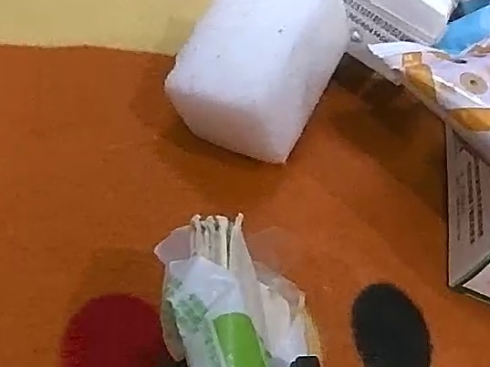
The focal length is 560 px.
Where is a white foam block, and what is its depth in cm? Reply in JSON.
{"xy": [250, 74], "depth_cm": 15.9}
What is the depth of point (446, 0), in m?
0.17
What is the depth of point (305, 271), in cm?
16.5
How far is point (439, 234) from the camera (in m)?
0.19
